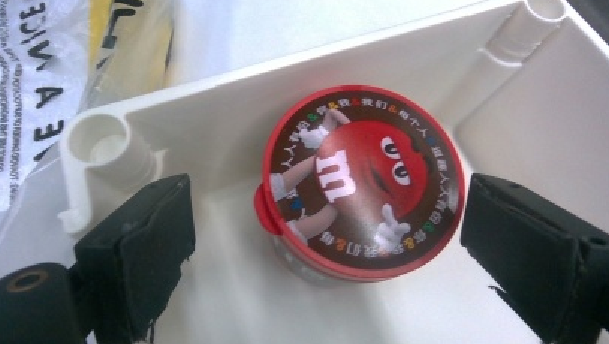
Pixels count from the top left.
depth to the red-lidded candy tub at <365, 181>: 9.8 centimetres.
sensor-to-spot at pixel <133, 262> distance: 6.4 centimetres.
the spot at pixel <597, 80> camera range: 12.9 centimetres.
